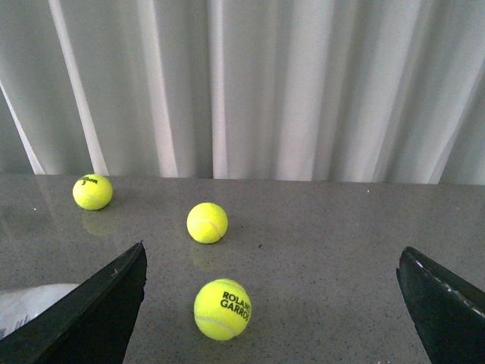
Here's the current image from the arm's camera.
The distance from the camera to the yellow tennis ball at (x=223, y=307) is 33.0 centimetres.
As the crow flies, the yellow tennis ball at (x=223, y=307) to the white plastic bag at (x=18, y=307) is 22.0 centimetres.
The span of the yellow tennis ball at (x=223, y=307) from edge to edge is 6.5 centimetres.
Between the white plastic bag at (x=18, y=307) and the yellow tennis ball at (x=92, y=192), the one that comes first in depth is the white plastic bag.
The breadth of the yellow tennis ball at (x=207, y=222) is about 6.4 centimetres.
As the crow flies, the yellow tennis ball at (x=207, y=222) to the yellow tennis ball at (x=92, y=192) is 23.6 centimetres.
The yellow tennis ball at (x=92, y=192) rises 6.5 centimetres from the tabletop.
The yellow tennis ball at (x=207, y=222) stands 6.4 centimetres high.
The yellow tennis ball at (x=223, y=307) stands 6.6 centimetres high.
